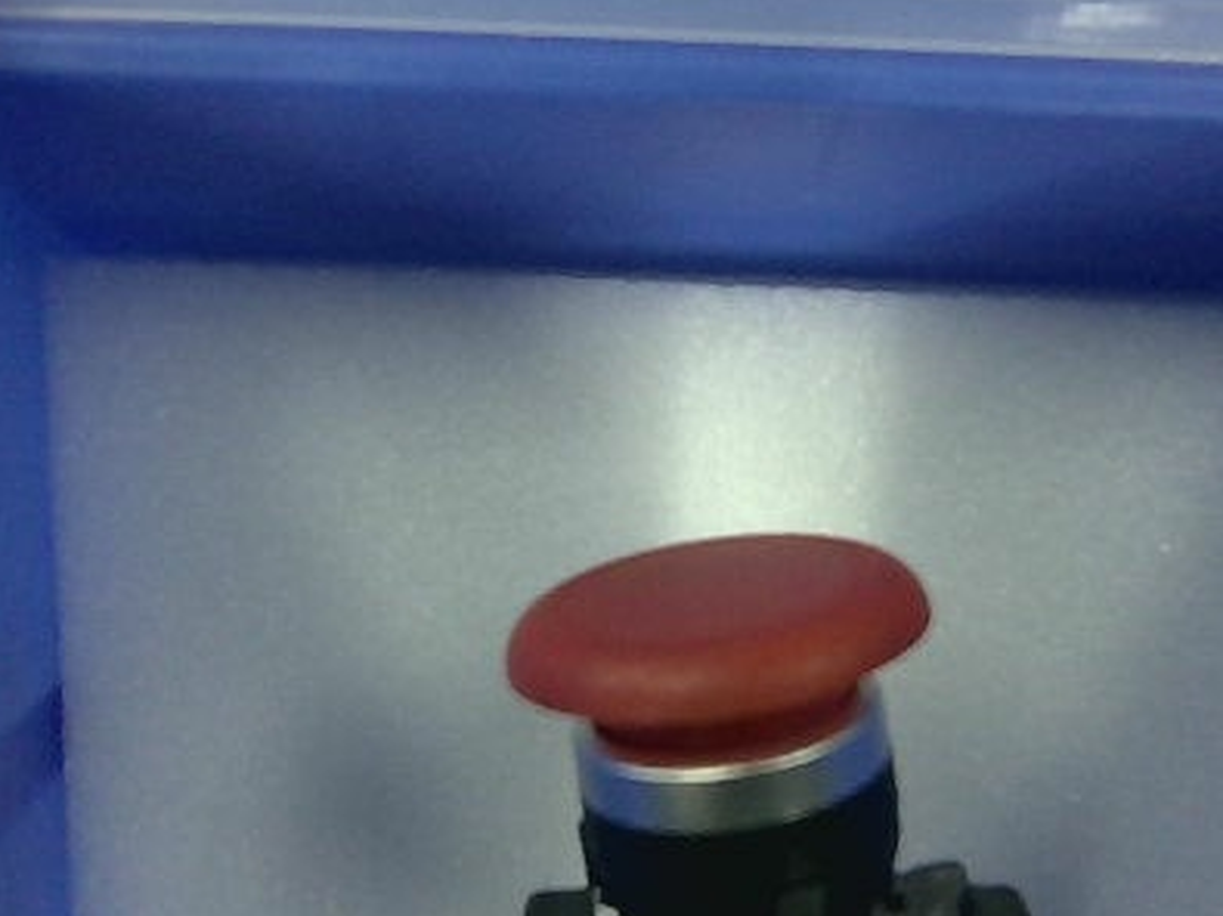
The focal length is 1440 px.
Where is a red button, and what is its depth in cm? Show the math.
Pixel: (704, 651)
Edges: (508, 661), (916, 638)
Apparent size = √((916 - 508)² + (661 - 638)²) = 409 px
True size ≈ 4.2 cm
Depth = focal length × true size / apparent size = 1440 × 4.2 / 409 = 14.8 cm
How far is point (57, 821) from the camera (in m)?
0.183
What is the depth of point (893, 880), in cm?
14.6
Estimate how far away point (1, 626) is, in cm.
16.8
